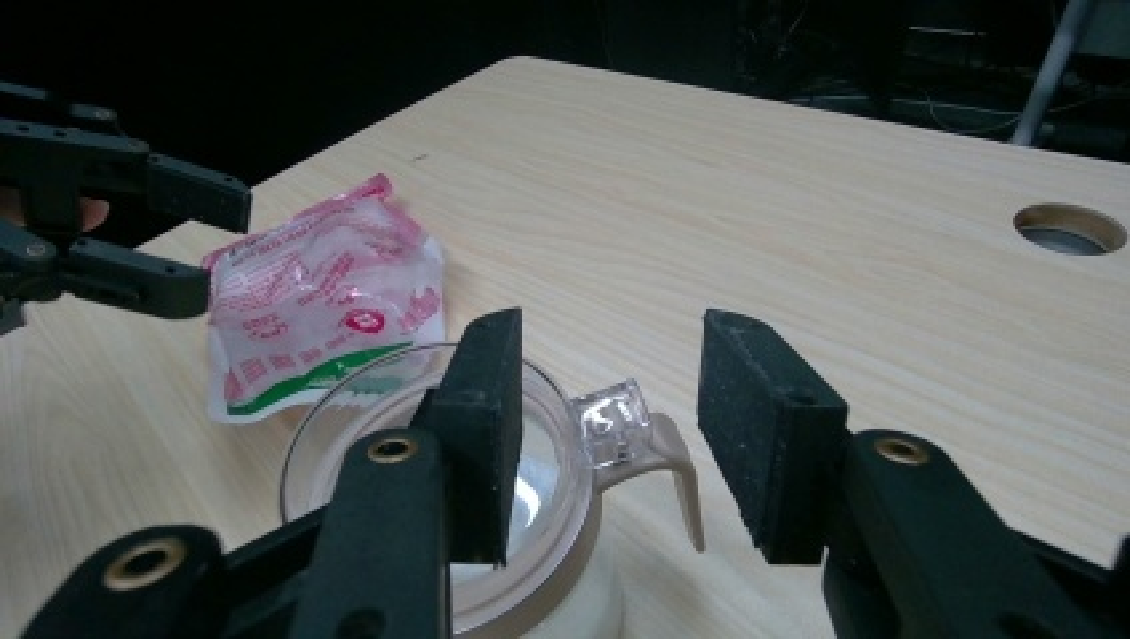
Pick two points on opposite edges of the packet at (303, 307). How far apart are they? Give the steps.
Physical size ≈ 13.5 cm
Edge pixels: (212, 350), (439, 244)
Size in pixels = √((439 − 212)² + (350 − 244)²) = 251 px
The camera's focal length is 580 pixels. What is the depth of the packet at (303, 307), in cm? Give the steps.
Distance from the camera = focal length × physical size ÷ size in pixels = 580 × 13.5 ÷ 251 = 31.2 cm
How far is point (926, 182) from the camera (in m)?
0.371
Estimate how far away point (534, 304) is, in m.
0.342
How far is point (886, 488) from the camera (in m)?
0.061
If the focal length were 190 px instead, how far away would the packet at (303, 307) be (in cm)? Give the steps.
Distance from the camera = focal length × physical size ÷ size in pixels = 190 × 13.5 ÷ 251 = 10.2 cm
